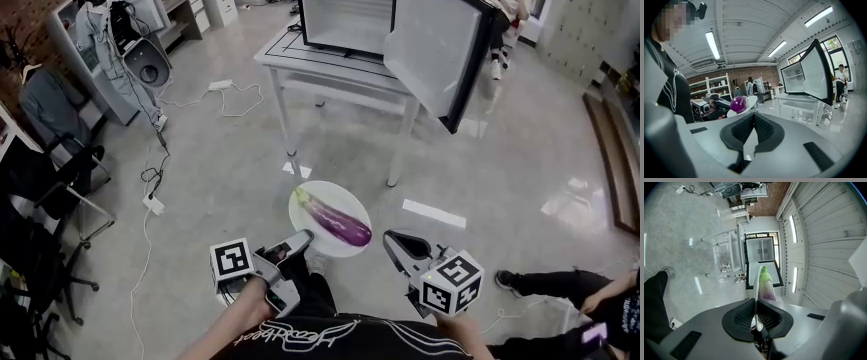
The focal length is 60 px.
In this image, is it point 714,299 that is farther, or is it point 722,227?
point 722,227

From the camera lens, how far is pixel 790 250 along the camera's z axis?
118.01 inches

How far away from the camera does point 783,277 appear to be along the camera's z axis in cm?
411.1

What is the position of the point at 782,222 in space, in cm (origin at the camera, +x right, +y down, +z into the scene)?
(195.6, -349.2, 312.4)

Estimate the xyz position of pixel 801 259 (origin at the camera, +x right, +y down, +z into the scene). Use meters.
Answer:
(2.138, -0.542, 2.213)

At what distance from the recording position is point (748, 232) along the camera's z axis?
345.6 centimetres

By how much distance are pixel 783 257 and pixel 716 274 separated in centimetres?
402.5

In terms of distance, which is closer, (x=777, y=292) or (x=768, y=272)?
(x=768, y=272)

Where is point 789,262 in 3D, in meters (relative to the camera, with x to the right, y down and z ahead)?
(2.223, -0.549, 3.453)

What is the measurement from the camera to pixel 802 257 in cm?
209.0

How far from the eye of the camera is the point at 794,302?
282.7 centimetres

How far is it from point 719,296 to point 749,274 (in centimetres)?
116.5

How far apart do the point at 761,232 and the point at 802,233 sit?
9.122 feet

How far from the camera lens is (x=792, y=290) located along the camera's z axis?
3202 mm

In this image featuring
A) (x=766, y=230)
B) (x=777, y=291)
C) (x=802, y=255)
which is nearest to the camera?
(x=802, y=255)

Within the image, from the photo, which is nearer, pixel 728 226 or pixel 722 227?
pixel 722 227

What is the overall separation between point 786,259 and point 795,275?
6.089ft

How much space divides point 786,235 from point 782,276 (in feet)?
9.688

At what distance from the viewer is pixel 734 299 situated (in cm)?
206.7

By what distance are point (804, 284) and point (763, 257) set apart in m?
2.359

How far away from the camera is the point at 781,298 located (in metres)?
4.120

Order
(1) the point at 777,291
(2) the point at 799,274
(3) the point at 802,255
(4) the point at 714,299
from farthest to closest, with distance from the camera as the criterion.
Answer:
1. (1) the point at 777,291
2. (2) the point at 799,274
3. (3) the point at 802,255
4. (4) the point at 714,299

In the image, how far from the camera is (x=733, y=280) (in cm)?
217.5
